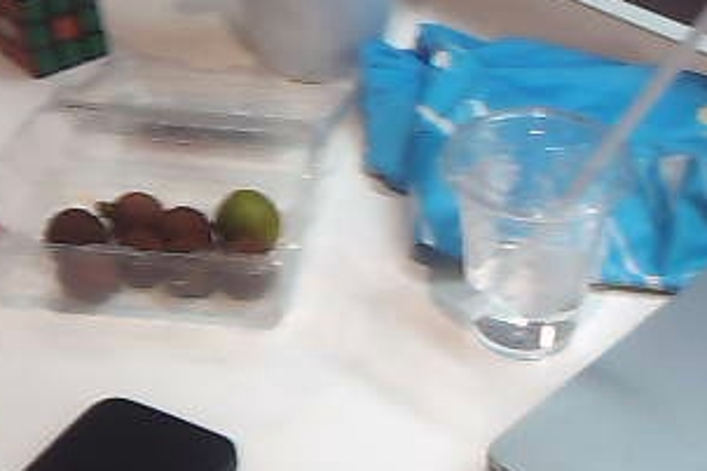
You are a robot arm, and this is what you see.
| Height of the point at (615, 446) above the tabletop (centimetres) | 2.2 |
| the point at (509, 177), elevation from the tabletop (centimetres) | 9.2 |
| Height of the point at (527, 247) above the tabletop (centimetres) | 8.0 |
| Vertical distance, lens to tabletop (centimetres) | 38.5 |
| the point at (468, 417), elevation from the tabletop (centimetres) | 0.0 |
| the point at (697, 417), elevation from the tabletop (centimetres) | 2.1 |
